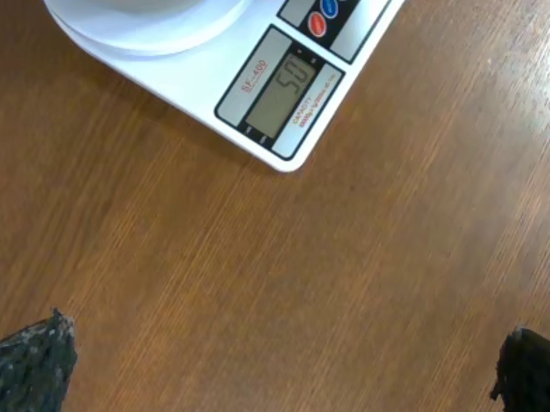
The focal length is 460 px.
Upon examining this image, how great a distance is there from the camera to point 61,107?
298 mm

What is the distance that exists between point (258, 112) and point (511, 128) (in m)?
0.17

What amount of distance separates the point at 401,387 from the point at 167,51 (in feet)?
0.81

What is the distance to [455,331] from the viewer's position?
0.28m

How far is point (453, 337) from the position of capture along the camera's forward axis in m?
0.28

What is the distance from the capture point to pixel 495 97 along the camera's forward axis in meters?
0.29

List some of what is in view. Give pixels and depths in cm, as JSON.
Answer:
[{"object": "scale", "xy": [296, 87], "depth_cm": 27.8}]

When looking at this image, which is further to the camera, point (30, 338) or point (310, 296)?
point (310, 296)

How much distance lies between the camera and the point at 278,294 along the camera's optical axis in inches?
11.27

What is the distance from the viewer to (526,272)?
0.28m

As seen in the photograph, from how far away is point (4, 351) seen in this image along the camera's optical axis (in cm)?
8.0

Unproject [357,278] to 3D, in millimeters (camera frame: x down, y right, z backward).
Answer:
(45, 52, -286)

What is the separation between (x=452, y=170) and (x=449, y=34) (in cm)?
9.3

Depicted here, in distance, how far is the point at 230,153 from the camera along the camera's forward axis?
294 mm

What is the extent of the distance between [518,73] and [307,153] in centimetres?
15.4

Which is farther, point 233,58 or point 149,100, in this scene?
point 149,100

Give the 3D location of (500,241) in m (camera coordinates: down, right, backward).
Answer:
(0.023, 0.145, -0.287)

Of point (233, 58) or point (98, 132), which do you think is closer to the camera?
point (233, 58)
